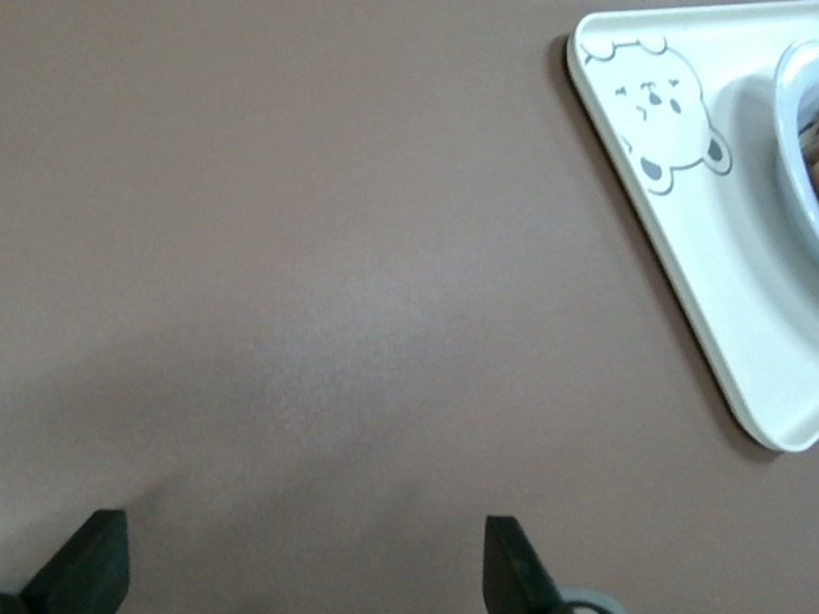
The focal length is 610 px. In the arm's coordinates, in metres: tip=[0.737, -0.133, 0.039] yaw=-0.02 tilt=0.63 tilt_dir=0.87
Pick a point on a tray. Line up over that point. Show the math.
Tray: pixel (674, 83)
Spot straight below the gripper: (264, 552)
Gap right in the image ≈ 0.271 m
Gap up in the image ≈ 0.292 m
Image right, in the arm's axes = (cos(yaw), sin(yaw)) = (cos(-0.02), sin(-0.02)) = (1.000, -0.020)
Image up, in the arm's axes = (-sin(yaw), cos(yaw)) = (0.020, 1.000)
Move = gap right * image right + gap up * image up = 0.271 * (1.000, -0.020) + 0.292 * (0.020, 1.000) = (0.277, 0.287) m
Goal = tip + move = (0.737, -0.133) + (0.277, 0.287) = (1.014, 0.154) m
Length of the move = sqrt(0.277^2 + 0.287^2) = 0.399 m
Lined up before the move (within 0.02 m)? 0.399 >= 0.02, so no
